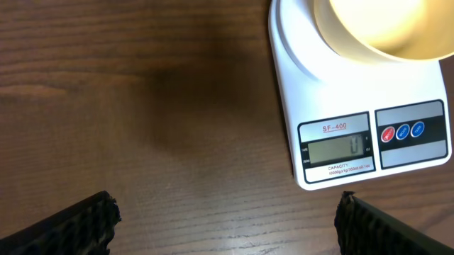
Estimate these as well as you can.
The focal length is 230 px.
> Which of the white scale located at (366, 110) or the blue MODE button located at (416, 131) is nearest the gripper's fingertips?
The white scale.
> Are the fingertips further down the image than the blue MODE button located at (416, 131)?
Yes.
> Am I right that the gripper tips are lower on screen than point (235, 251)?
No.
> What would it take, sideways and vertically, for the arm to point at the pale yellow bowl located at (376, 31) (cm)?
12.6 centimetres to the right / 6.0 centimetres up.
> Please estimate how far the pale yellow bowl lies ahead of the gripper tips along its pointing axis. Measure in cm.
13.9 centimetres.
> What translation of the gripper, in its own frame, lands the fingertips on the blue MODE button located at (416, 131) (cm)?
17.4 centimetres to the right / 2.4 centimetres down / 11.7 centimetres forward.
